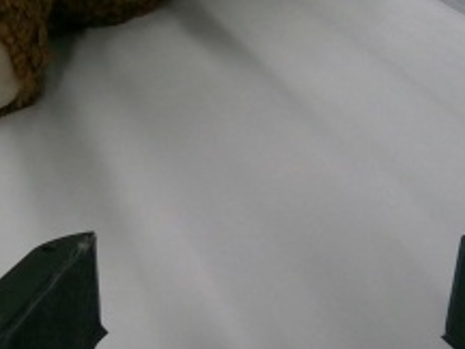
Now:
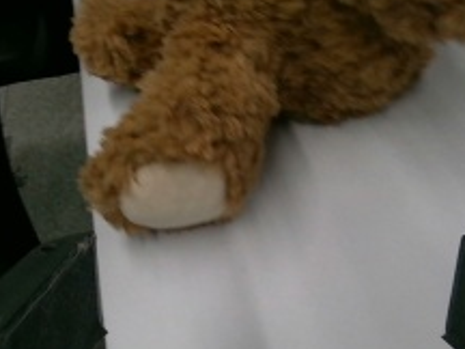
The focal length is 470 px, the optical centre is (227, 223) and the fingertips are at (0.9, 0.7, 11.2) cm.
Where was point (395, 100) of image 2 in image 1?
out of view
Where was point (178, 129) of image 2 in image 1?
out of view
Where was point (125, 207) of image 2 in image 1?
out of view
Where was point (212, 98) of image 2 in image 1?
out of view
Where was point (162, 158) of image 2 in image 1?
out of view
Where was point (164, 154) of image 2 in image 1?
out of view
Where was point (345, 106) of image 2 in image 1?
out of view
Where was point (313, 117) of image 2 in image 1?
[100, 16]
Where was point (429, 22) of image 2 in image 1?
out of view
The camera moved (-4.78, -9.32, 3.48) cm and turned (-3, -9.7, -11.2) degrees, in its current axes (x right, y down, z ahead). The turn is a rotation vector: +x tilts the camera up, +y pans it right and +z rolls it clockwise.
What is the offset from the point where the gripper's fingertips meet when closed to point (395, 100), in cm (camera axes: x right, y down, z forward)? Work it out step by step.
Match in image 1: out of view, so can't triangulate
Estimated depth: about 25.9 cm
Right of the camera = (x - centre x) * depth / focal length = (395 - 227) * 25.9 / 470 = 9.3 cm
Down from the camera = (y - centre y) * depth / focal length = (100 - 223) * 25.9 / 470 = -6.8 cm
From the fingertips = (right, down, depth) - fingertips = (9.3, -6.8, 25.9) - (0.9, 0.7, 11.2) = (8.4, -7.5, 14.7) cm
If I closed now, would that point be between the fingertips? no
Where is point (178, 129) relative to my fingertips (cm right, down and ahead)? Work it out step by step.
Match in image 1: out of view, so can't triangulate
Estimated depth: about 18.2 cm
Right of the camera = (x - centre x) * depth / focal length = (178 - 227) * 18.2 / 470 = -1.9 cm
Down from the camera = (y - centre y) * depth / focal length = (129 - 223) * 18.2 / 470 = -3.6 cm
From the fingertips = (right, down, depth) - fingertips = (-1.9, -3.6, 18.2) - (0.9, 0.7, 11.2) = (-2.8, -4.3, 7.0) cm
If I closed now, would that point be between the fingertips? no
